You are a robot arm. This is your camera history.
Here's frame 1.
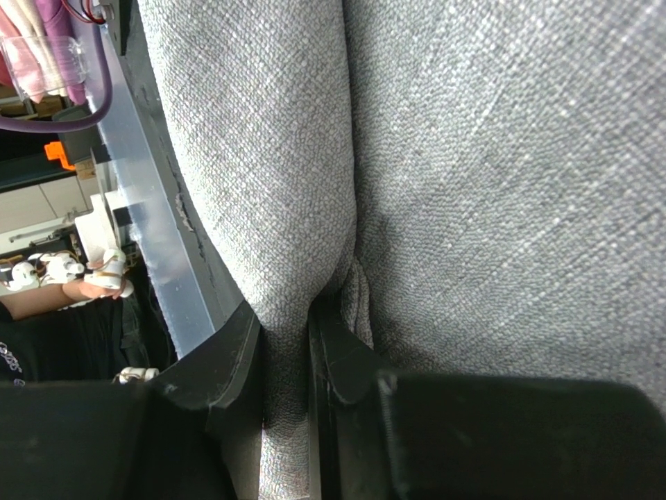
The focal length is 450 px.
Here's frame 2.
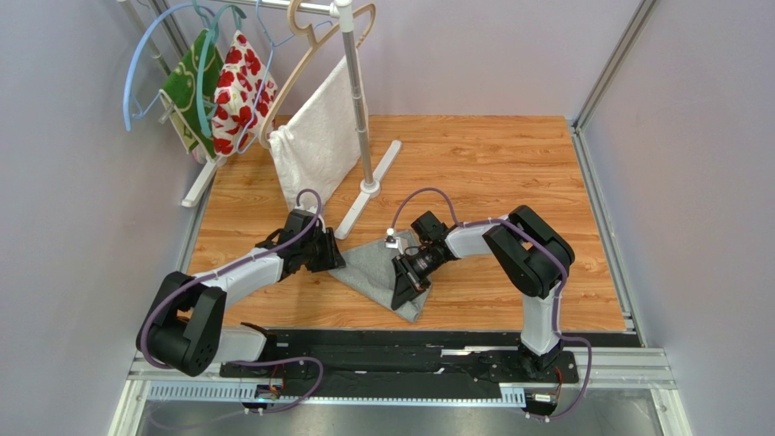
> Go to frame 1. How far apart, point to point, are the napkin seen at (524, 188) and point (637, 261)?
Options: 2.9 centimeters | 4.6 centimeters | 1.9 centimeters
1.9 centimeters
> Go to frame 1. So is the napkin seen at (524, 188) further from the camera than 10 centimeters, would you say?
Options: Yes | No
No
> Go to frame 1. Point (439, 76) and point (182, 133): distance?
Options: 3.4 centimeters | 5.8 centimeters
5.8 centimeters
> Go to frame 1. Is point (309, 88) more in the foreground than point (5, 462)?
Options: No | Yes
No
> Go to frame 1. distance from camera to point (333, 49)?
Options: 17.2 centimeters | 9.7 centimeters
9.7 centimeters
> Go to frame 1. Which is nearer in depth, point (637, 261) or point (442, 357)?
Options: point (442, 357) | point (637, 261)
point (637, 261)
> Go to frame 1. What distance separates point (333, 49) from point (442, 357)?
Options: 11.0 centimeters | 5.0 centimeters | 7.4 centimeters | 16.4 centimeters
7.4 centimeters
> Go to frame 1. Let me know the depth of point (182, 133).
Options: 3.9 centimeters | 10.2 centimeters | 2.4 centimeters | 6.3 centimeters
10.2 centimeters
